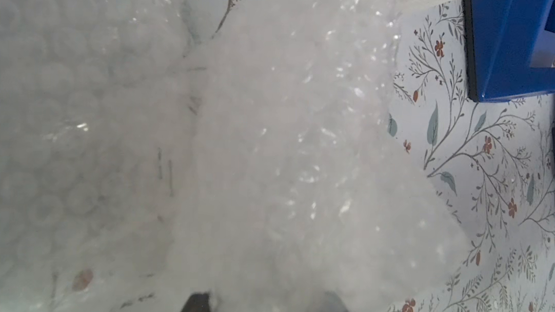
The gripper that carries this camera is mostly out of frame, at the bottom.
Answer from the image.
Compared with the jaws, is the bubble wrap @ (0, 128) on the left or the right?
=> Left, judging by the image.
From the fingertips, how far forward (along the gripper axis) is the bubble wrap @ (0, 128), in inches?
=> Approximately 1.3 in.
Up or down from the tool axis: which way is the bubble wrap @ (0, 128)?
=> Go up.
